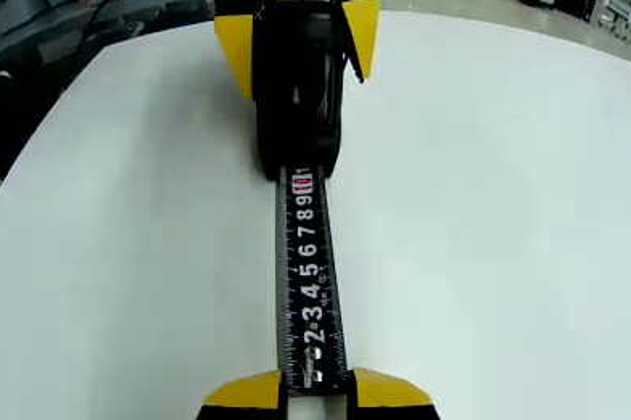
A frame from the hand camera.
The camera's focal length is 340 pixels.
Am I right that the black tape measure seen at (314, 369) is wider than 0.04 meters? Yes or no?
no
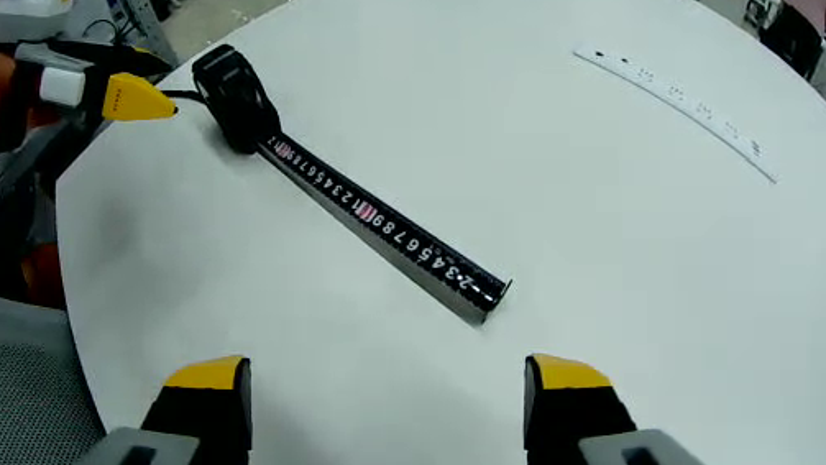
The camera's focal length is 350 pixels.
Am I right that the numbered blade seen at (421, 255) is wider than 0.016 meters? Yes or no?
yes
